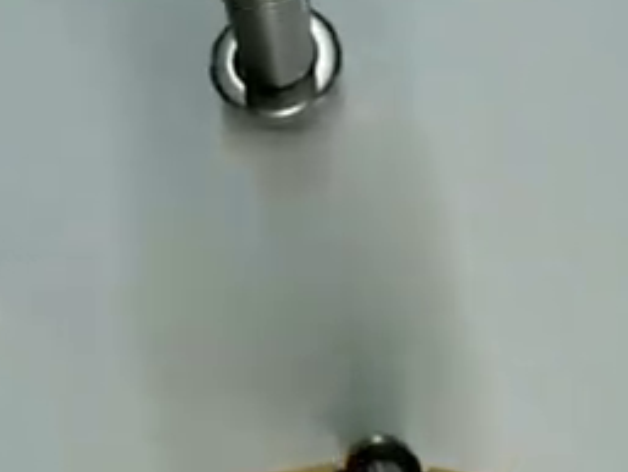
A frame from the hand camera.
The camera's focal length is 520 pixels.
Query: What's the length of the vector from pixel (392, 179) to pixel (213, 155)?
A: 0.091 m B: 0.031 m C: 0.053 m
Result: C
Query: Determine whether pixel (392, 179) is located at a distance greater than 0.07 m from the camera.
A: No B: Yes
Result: B
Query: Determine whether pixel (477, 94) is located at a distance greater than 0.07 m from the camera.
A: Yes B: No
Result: A
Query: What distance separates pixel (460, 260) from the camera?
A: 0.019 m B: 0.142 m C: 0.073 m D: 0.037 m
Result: B
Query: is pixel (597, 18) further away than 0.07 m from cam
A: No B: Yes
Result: B
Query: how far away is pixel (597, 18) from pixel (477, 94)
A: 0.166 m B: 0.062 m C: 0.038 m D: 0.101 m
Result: B
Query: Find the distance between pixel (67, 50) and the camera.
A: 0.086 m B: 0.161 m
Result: B
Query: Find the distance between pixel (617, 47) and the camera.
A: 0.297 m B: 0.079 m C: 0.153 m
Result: C
